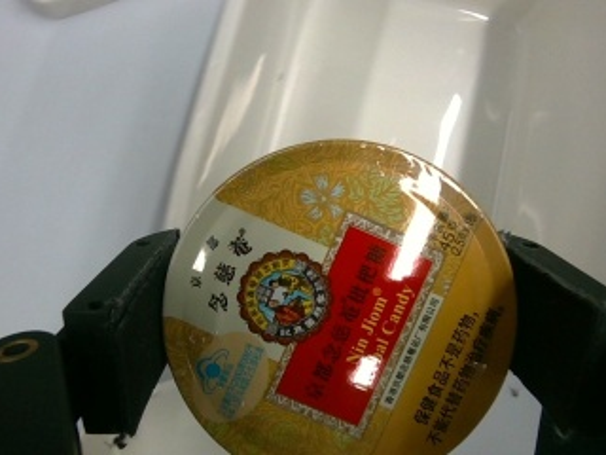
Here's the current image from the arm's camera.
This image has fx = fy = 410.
Is the point at column 99, row 173 in excess of 100 millimeters from the lens? -> yes
distance from the point at column 570, row 302 to the point at column 476, row 120 (mm)? No need to be exact. Just the number. -> 247
camera distance: the point at column 552, row 304 less than the point at column 23, row 258? -> yes
Is it more than 200 millimeters from the camera to the point at column 476, row 120? -> yes
